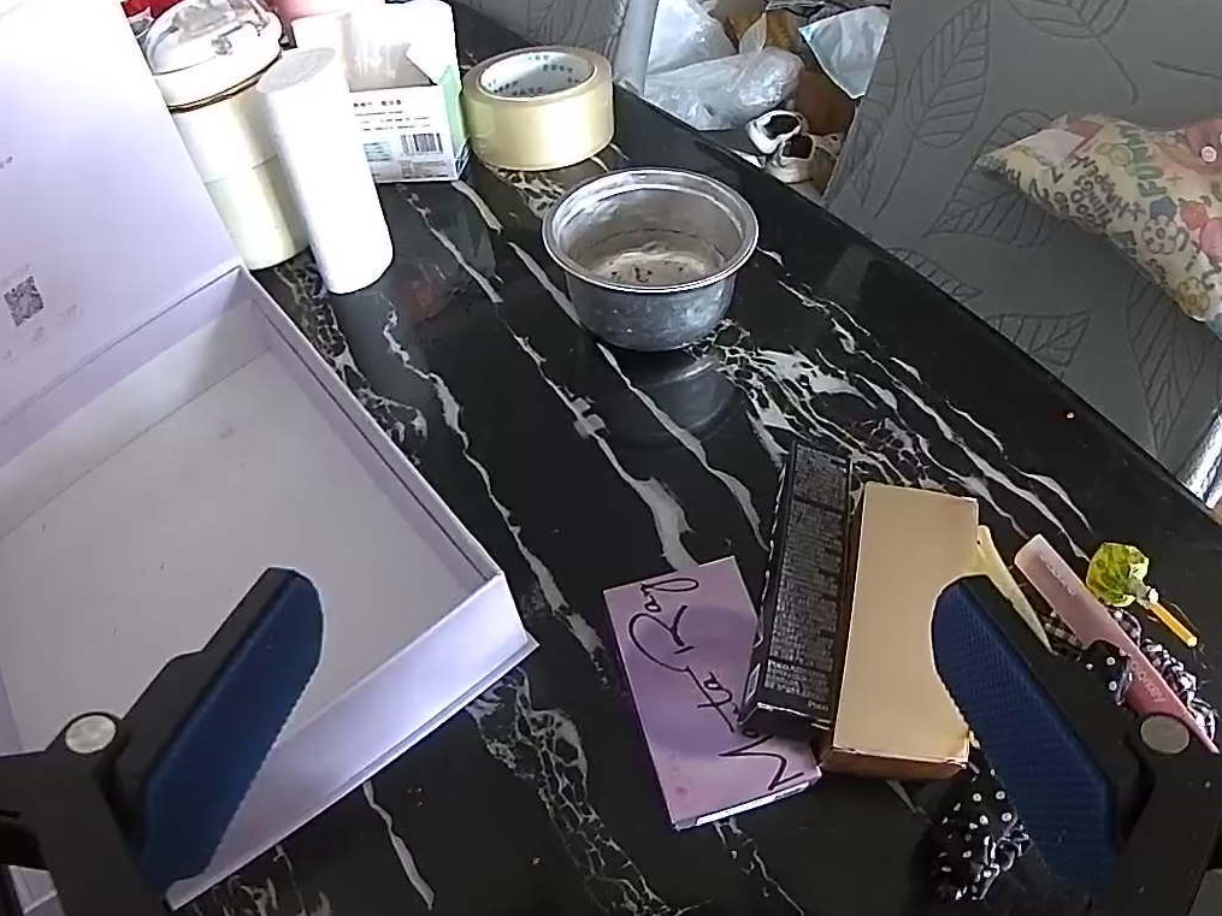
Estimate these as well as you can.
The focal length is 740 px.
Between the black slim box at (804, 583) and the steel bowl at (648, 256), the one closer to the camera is the black slim box.
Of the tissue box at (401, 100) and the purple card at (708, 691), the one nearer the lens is the purple card.
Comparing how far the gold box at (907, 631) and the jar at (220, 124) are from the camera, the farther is the jar.
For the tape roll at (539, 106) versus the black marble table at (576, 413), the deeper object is the tape roll.
